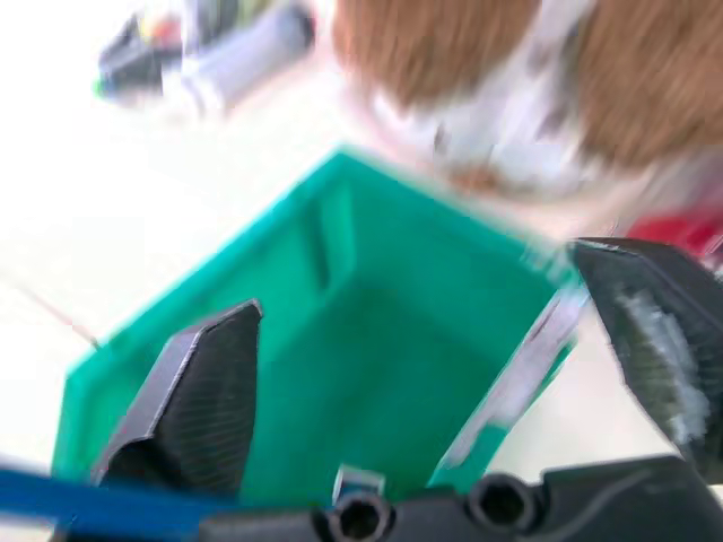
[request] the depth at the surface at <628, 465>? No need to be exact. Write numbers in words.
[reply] fifty millimetres
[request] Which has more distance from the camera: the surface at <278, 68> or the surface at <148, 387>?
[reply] the surface at <278, 68>
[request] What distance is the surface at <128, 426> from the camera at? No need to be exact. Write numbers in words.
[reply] sixty-five millimetres
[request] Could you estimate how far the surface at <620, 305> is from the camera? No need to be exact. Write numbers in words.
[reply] eighty-three millimetres
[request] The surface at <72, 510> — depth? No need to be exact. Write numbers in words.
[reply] fifty-three millimetres
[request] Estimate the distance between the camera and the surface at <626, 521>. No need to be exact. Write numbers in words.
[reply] forty-five millimetres
